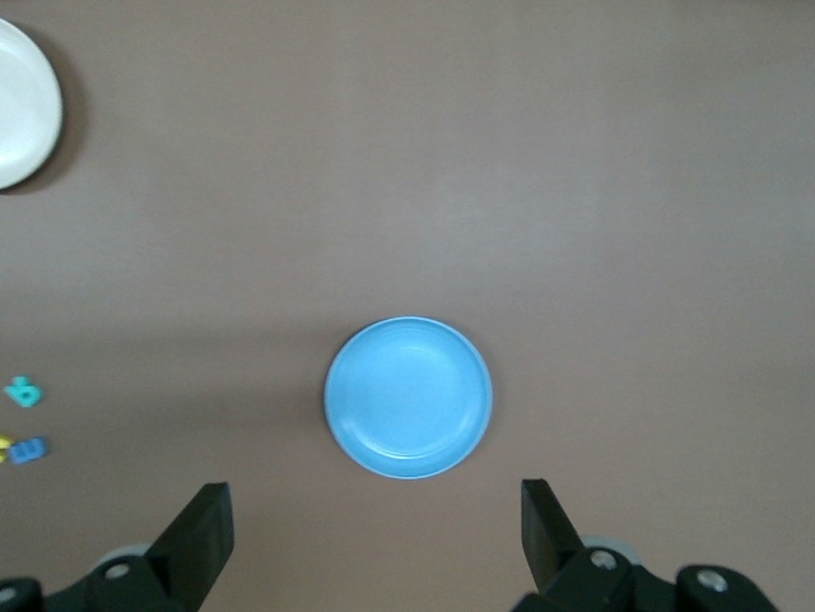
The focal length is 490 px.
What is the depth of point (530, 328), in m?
0.606
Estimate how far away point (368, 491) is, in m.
0.619
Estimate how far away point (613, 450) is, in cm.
62.1
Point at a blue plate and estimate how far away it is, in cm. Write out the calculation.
Position in the image: (408, 398)
Edges: (324, 397), (493, 397)
Apparent size = 493 − 324 = 169 px
Physical size ≈ 20.2 cm
Distance from the camera = focal length × physical size / apparent size = 490 × 20.2 / 169 = 58.6 cm
